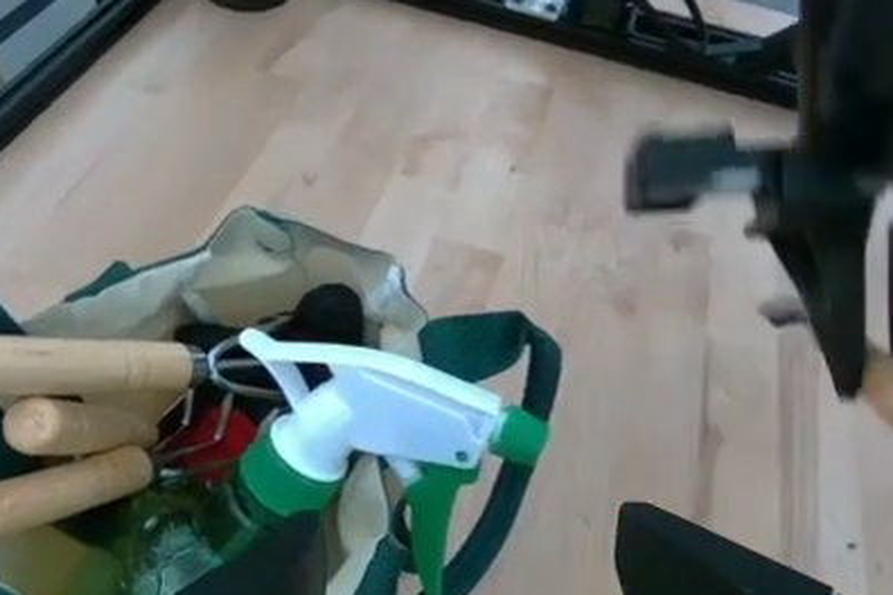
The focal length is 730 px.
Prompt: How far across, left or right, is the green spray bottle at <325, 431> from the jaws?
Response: 3.1 centimeters to the left

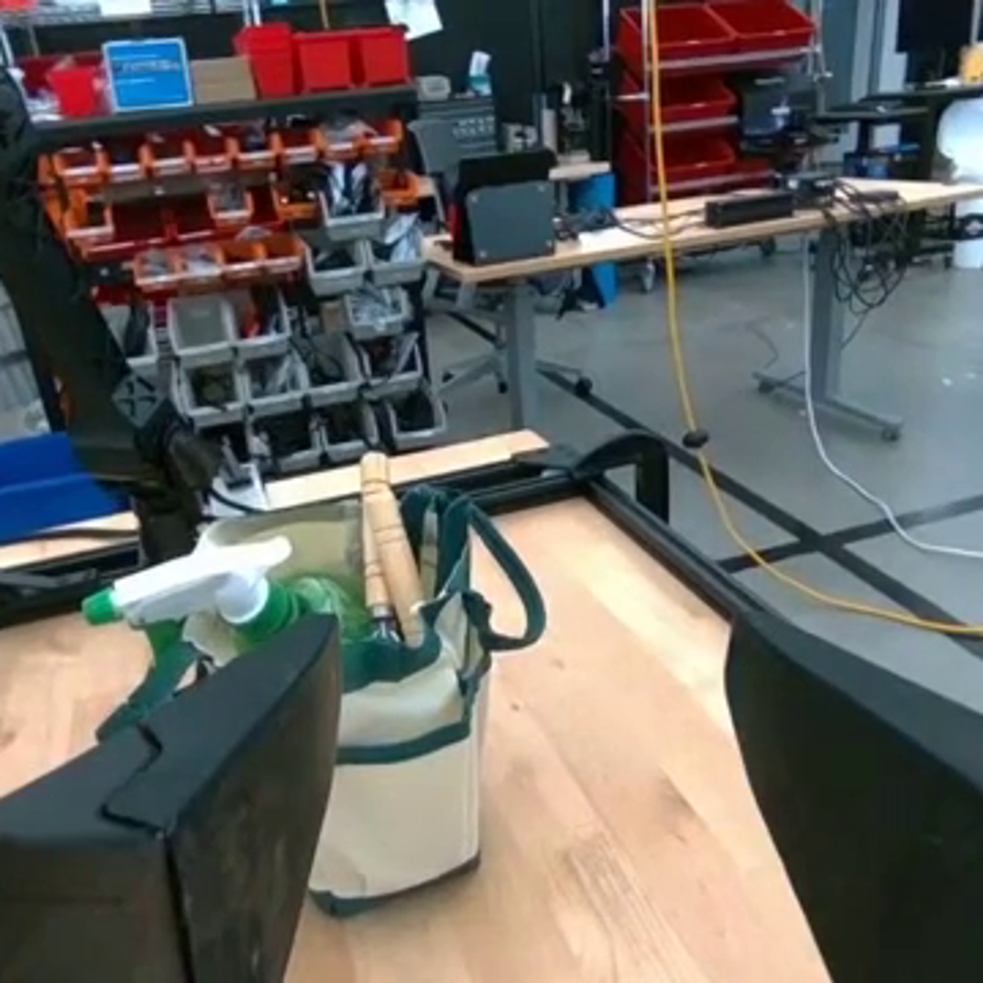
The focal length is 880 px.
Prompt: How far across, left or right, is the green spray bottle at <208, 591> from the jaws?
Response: 11.8 centimeters to the left

